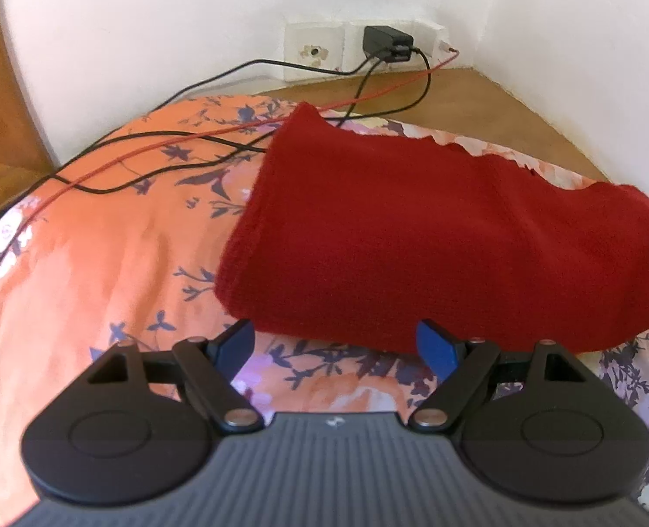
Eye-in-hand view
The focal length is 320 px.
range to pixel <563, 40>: 34.0 cm
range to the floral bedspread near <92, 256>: 23.2 cm
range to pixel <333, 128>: 29.9 cm
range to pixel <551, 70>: 39.6 cm
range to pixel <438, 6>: 39.0 cm
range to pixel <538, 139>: 41.4 cm
